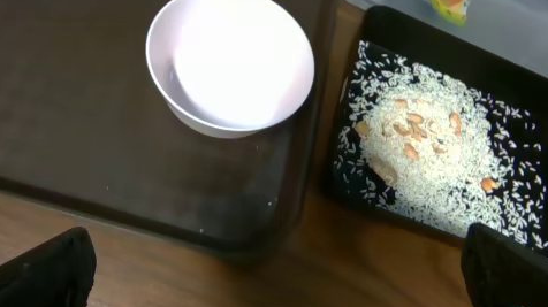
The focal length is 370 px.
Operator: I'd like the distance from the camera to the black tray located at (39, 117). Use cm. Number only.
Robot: 25.8
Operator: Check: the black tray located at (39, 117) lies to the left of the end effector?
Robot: yes
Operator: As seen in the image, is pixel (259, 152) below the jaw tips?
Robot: no
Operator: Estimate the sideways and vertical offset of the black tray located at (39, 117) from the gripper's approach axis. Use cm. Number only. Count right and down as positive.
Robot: [-16.2, 3.4]
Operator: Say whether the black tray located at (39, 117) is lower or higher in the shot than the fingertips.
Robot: higher
